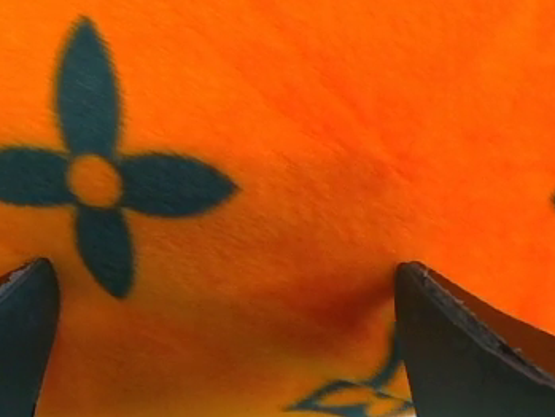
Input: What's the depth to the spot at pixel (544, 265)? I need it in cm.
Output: Roughly 17.6 centimetres.
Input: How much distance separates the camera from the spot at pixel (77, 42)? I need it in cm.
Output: Roughly 13.5 centimetres.
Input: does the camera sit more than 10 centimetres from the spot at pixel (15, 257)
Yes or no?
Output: Yes.
